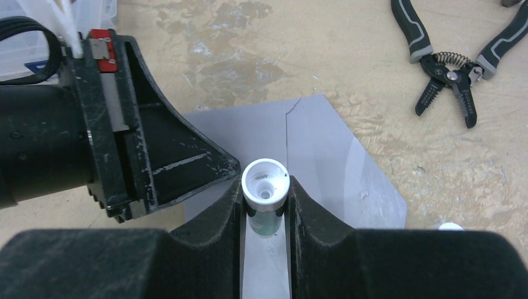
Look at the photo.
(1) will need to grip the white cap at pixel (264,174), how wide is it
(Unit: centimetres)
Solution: Approximately 2.0 centimetres
